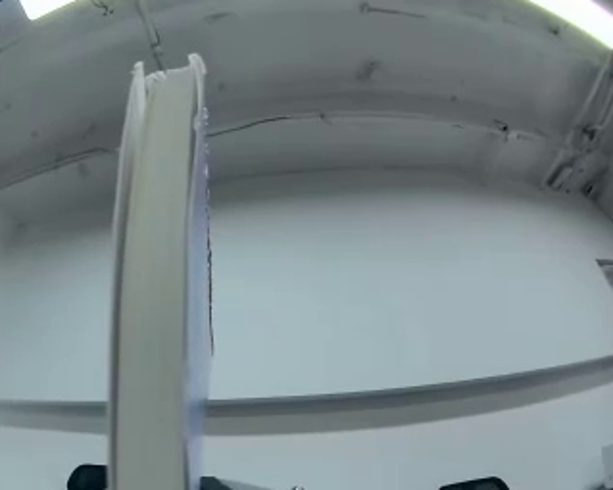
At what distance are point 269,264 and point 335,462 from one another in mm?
1131

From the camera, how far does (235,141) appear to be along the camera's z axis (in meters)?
2.09

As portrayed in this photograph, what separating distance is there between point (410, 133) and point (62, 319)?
2796 millimetres

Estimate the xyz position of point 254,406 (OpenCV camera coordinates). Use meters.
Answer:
(-0.217, 0.797, 1.298)

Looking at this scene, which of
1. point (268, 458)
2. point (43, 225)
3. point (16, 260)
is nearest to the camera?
point (268, 458)

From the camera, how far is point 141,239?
62mm

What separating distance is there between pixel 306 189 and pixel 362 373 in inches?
54.09

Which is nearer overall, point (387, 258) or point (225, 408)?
point (225, 408)

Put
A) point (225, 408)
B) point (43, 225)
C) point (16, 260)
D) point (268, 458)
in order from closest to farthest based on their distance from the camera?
1. point (268, 458)
2. point (225, 408)
3. point (16, 260)
4. point (43, 225)

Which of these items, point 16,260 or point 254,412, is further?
point 16,260

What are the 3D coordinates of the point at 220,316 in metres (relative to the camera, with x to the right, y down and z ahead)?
(-0.447, 0.370, 1.478)

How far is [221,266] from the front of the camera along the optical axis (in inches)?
67.46

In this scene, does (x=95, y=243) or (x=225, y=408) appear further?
(x=95, y=243)

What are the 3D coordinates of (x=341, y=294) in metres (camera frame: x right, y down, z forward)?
(0.194, 0.266, 1.659)

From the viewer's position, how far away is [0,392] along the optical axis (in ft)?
2.98

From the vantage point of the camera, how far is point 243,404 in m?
1.29

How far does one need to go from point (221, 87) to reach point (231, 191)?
0.74 metres

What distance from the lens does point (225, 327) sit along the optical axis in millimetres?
1438

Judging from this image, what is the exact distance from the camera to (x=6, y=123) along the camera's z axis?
151.5 cm

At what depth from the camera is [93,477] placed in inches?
31.01

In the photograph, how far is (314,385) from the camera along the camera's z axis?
4.237ft

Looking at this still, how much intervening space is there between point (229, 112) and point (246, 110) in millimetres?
119

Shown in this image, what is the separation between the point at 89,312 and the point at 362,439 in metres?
1.72
